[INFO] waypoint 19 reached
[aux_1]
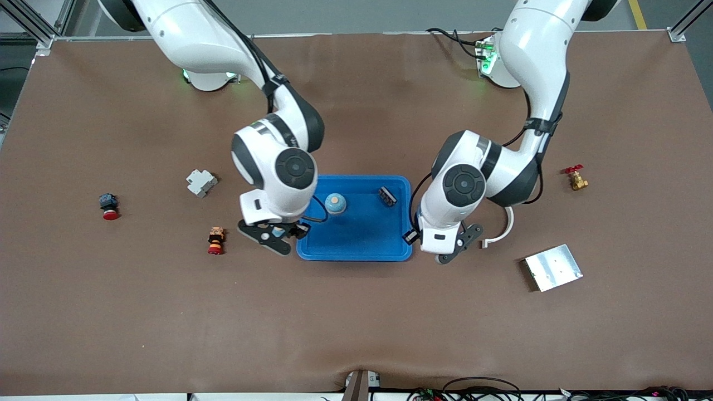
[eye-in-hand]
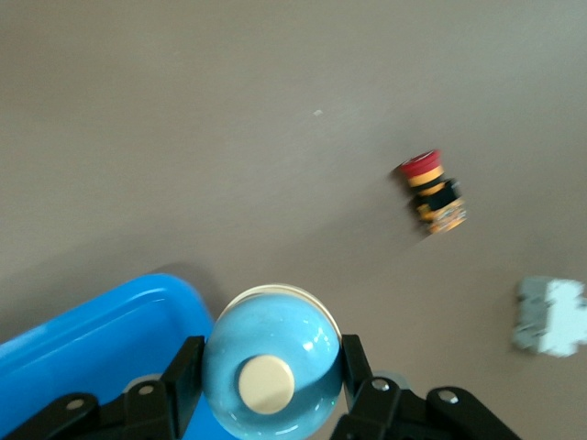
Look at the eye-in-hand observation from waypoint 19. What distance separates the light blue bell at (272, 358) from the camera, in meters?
0.131 m
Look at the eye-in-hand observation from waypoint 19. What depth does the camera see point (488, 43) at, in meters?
0.400 m
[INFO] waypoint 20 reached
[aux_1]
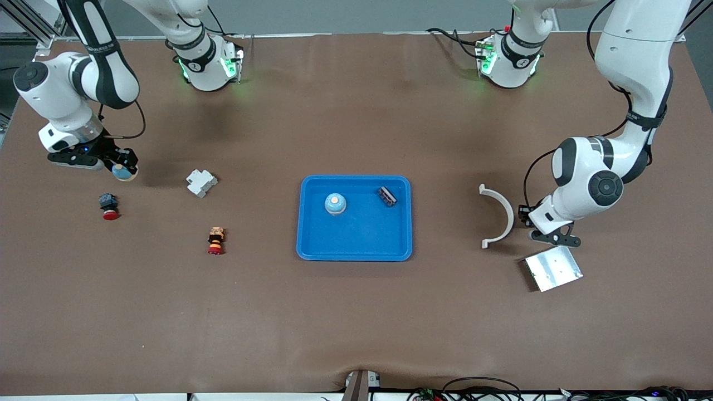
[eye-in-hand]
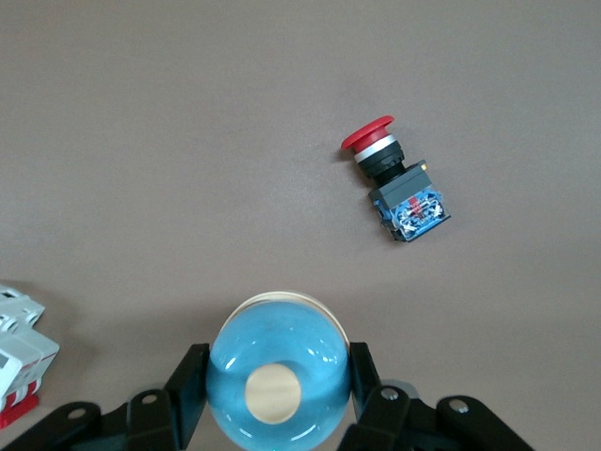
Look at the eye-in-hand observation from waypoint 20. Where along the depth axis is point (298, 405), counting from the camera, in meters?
0.130 m
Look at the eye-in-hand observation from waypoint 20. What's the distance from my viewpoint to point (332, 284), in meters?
0.252 m
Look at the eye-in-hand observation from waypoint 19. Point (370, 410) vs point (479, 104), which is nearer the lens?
point (370, 410)
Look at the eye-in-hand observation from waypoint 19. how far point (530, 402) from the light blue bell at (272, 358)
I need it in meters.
0.418 m
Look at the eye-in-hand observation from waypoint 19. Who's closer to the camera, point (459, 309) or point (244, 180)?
point (244, 180)
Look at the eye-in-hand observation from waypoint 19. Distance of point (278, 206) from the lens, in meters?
0.333 m
